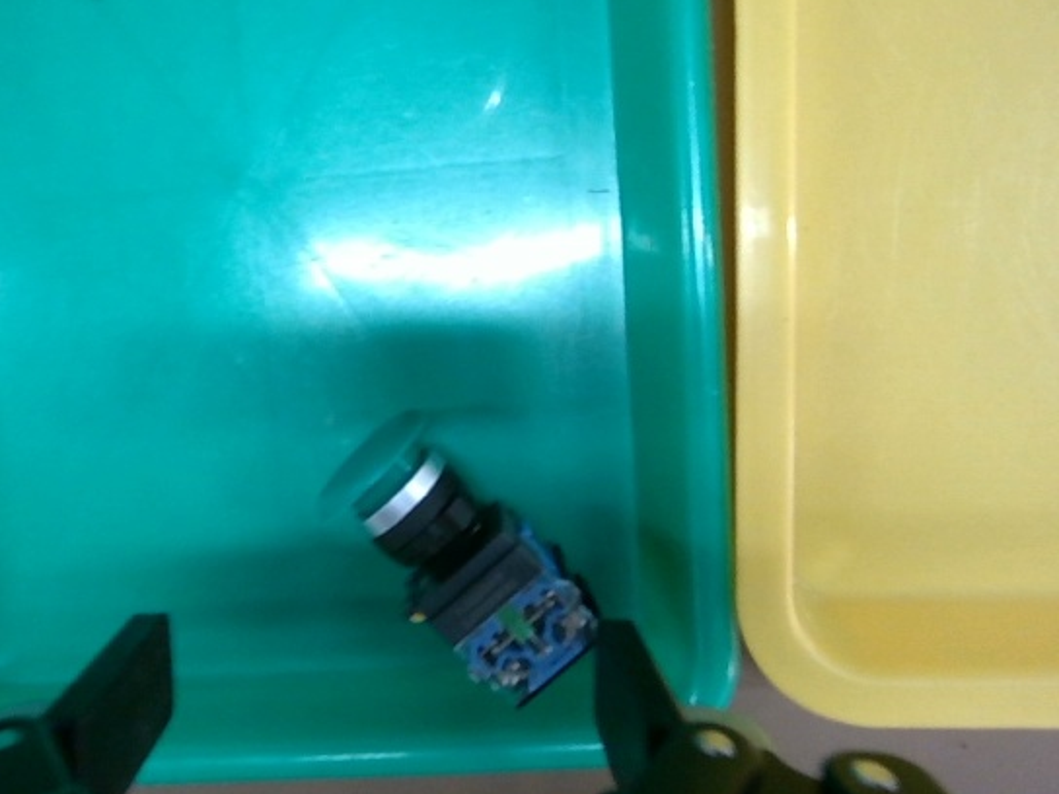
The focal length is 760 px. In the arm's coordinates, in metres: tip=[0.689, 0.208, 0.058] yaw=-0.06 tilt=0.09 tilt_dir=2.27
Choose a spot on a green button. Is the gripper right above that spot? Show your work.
Green button: at (466, 578)
Spot straight below the gripper: (408, 580)
Gap right in the picture ≈ 0.016 m
Gap up in the picture ≈ 0.003 m
Picture right, in the arm's axes = (cos(yaw), sin(yaw)) = (cos(-0.06), sin(-0.06)) = (0.998, -0.060)
Picture up, in the arm's axes = (-sin(yaw), cos(yaw)) = (0.060, 0.998)
Move = gap right × picture right + gap up × picture up = 0.016 × (0.998, -0.060) + 0.003 × (0.060, 0.998) = (0.016, 0.002) m
Target = tip + move = (0.689, 0.208) + (0.016, 0.002) = (0.705, 0.210) m
Distance to move = √(0.016² + 0.002²) = 0.016 m
Lined up (within 0.02 m)? 0.016 < 0.02, so yes
